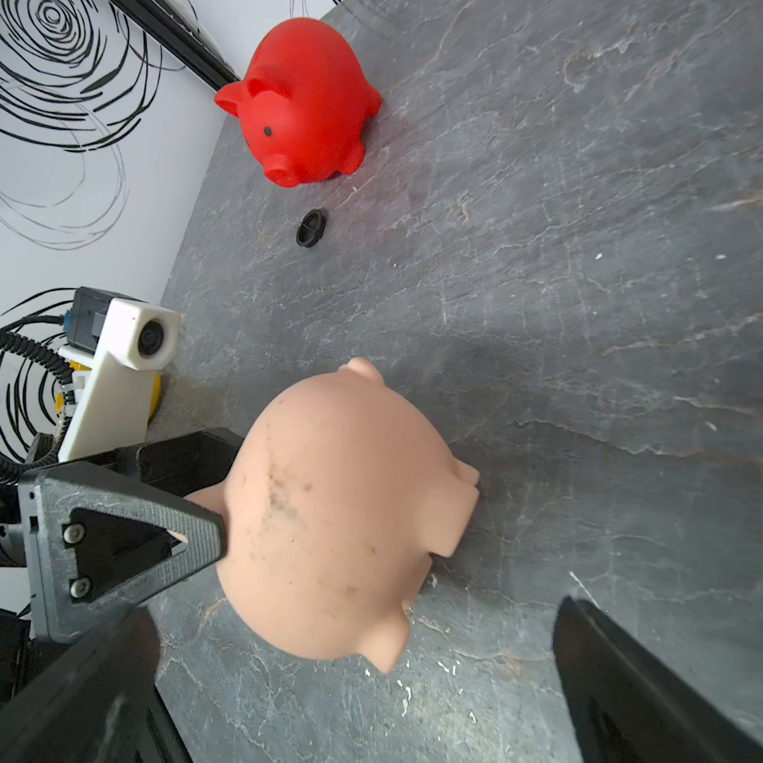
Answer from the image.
I need the width of the peach-tan piggy bank at (348,494).
1: 42.6 cm 2: 9.9 cm 3: 20.5 cm 4: 4.7 cm
Answer: 2
How far from the camera would you say the peach-tan piggy bank at (348,494) is?
1: 14.8 cm 2: 7.6 cm
Answer: 1
